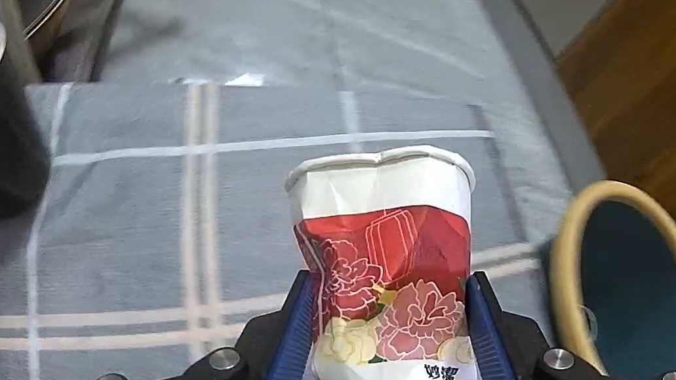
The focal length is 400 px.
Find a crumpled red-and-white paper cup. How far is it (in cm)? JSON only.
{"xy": [389, 276], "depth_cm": 10.4}
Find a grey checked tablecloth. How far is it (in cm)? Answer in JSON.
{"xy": [103, 270], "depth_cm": 20.6}
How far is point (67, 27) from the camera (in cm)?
37.8
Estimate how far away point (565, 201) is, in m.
0.751
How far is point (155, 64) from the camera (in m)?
0.546
